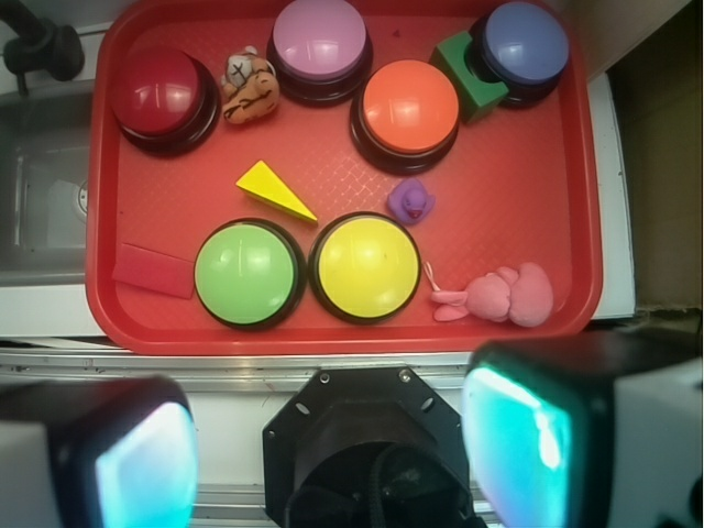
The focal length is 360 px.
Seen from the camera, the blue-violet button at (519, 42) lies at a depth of 10 inches.
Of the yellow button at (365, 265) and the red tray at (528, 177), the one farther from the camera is the red tray.
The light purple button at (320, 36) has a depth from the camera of 10 inches.
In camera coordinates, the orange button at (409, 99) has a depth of 10 inches.
